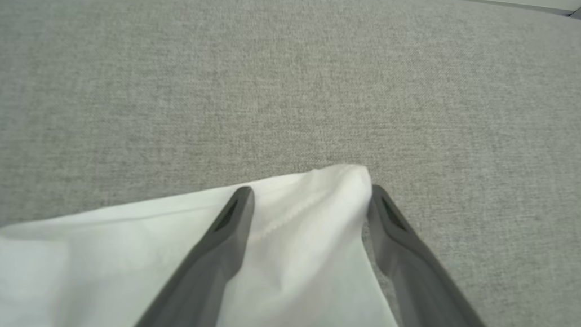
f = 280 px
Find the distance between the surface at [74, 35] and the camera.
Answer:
Around 0.116 m.
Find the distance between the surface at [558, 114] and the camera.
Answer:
Around 0.140 m.
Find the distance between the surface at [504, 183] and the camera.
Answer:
Around 0.123 m.
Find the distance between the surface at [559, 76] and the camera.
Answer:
Around 0.151 m.
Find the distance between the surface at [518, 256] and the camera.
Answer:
Around 0.115 m.
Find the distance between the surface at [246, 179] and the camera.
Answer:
Around 0.104 m.
